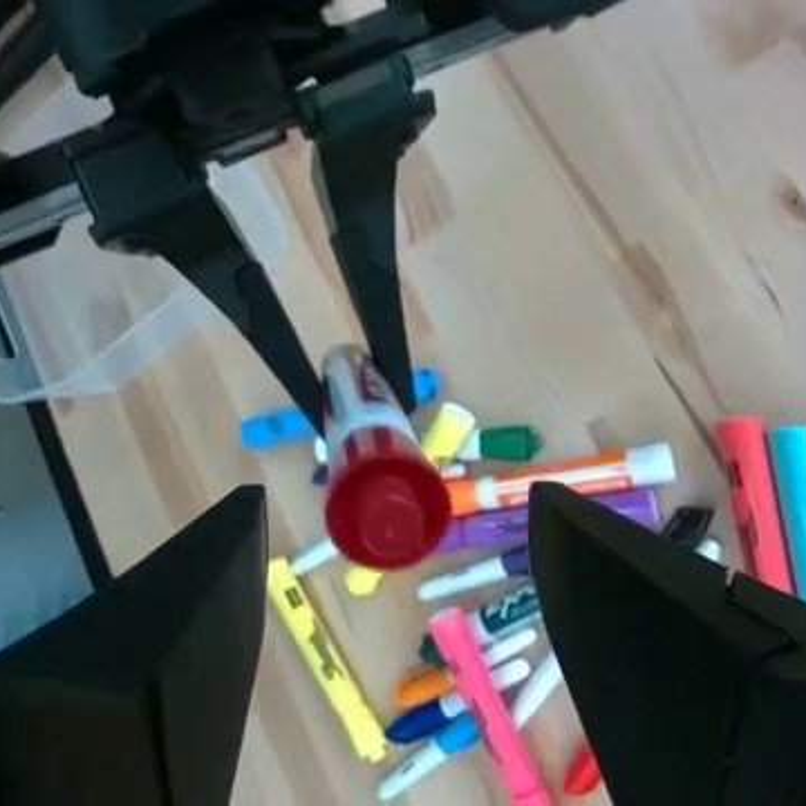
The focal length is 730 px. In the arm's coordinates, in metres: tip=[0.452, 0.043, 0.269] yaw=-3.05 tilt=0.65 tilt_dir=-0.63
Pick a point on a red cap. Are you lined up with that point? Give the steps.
Red cap: pixel (386, 504)
Spot straight below the gripper: (417, 522)
Offset right in the picture ~ -0.002 m
Offset up in the picture ~ 0.003 m
Picture right, in the arm's axes = (cos(yaw), sin(yaw)) = (cos(-3.05), sin(-3.05)) = (-0.996, -0.091)
Picture up, in the arm's axes = (-sin(yaw), cos(yaw)) = (0.091, -0.996)
Move = offset right * picture right + offset up * picture up = -0.002 * (-0.996, -0.091) + 0.003 * (0.091, -0.996) = (0.002, -0.003) m
New position = tip + move = (0.452, 0.043) + (0.002, -0.003) = (0.454, 0.040) m
Length of the move = sqrt(0.002**2 + (-0.003)**2) = 0.004 m
Lined up (within 0.02 m)? 0.004 < 0.02, so yes
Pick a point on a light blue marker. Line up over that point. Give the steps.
Light blue marker: pixel (793, 437)
Spot straight below the gripper: (417, 522)
Offset right in the picture ~ 0.057 m
Offset up in the picture ~ 0.014 m
Picture right, in the arm's axes = (cos(yaw), sin(yaw)) = (cos(-3.05), sin(-3.05)) = (-0.996, -0.091)
Picture up, in the arm's axes = (-sin(yaw), cos(yaw)) = (0.091, -0.996)
Move = offset right * picture right + offset up * picture up = 0.057 * (-0.996, -0.091) + 0.014 * (0.091, -0.996) = (-0.055, -0.019) m
New position = tip + move = (0.452, 0.043) + (-0.055, -0.019) = (0.397, 0.024) m
Length of the move = sqrt((-0.055)**2 + (-0.019)**2) = 0.058 m
Already lined up (within 0.02 m)? 0.058 >= 0.02, so no
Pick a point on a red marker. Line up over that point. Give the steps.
Red marker: pixel (739, 428)
Spot straight below the gripper: (417, 522)
Offset right in the picture ~ 0.037 m
Offset up in the picture ~ 0.018 m
Picture right, in the arm's axes = (cos(yaw), sin(yaw)) = (cos(-3.05), sin(-3.05)) = (-0.996, -0.091)
Picture up, in the arm's axes = (-sin(yaw), cos(yaw)) = (0.091, -0.996)
Move = offset right * picture right + offset up * picture up = 0.037 * (-0.996, -0.091) + 0.018 * (0.091, -0.996) = (-0.035, -0.021) m
New position = tip + move = (0.452, 0.043) + (-0.035, -0.021) = (0.417, 0.022) m
Length of the move = sqrt((-0.035)**2 + (-0.021)**2) = 0.041 m
Already lined up (within 0.02 m)? 0.041 >= 0.02, so no
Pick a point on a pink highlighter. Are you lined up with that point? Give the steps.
Pink highlighter: pixel (451, 630)
Spot straight below the gripper: (417, 522)
Offset right in the picture ~ -0.089 m, ignoring height (the point only appears right of the landing spot because of the viewpoint)
Offset up in the picture ~ -0.079 m
Picture right, in the arm's axes = (cos(yaw), sin(yaw)) = (cos(-3.05), sin(-3.05)) = (-0.996, -0.091)
Picture up, in the arm's axes = (-sin(yaw), cos(yaw)) = (0.091, -0.996)
Move = offset right * picture right + offset up * picture up = -0.089 * (-0.996, -0.091) + (-0.079) * (0.091, -0.996) = (0.081, 0.087) m
New position = tip + move = (0.452, 0.043) + (0.081, 0.087) = (0.533, 0.130) m
Length of the move = sqrt(0.081**2 + 0.087**2) = 0.119 m
Lined up (within 0.02 m)? 0.119 >= 0.02, so no
